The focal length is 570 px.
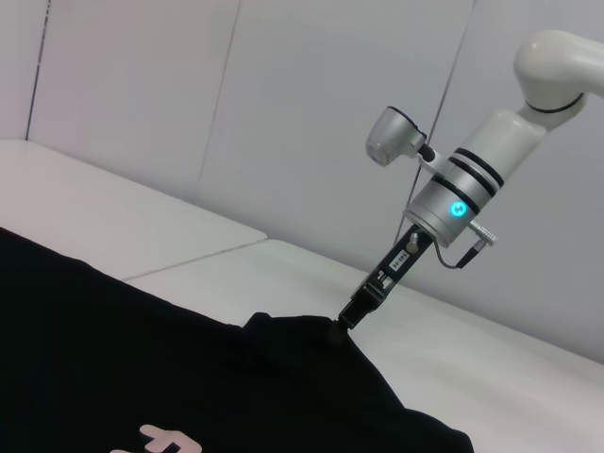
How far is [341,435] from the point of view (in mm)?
449

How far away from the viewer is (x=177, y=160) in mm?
1069

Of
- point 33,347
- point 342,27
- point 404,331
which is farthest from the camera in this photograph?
point 342,27

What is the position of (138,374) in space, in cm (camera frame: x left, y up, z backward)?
(12.5, -11.4, -45.9)

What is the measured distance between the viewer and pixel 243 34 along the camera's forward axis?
98.9 cm

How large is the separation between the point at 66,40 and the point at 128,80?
0.499 feet

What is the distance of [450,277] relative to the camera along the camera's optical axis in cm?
91.3

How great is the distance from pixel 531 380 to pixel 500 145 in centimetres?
30.5

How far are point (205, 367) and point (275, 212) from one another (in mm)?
542

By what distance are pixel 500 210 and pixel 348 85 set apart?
310 mm

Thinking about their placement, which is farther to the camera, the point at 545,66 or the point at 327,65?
the point at 327,65

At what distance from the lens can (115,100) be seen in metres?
1.092

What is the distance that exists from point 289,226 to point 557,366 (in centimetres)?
46.9

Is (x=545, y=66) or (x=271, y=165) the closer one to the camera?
(x=545, y=66)

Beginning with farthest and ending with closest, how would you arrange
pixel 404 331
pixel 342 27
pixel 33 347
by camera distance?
pixel 342 27 > pixel 404 331 > pixel 33 347

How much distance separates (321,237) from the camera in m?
0.985

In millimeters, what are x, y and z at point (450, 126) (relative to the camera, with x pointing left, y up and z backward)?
(-238, 159, -886)

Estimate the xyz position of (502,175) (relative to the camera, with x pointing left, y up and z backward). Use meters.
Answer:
(-0.190, 0.051, -0.531)

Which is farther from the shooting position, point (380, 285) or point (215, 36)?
point (215, 36)

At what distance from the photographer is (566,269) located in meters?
0.852

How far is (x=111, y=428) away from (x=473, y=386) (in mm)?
388

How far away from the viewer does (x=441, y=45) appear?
878mm

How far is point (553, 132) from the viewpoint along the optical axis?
83.4 cm
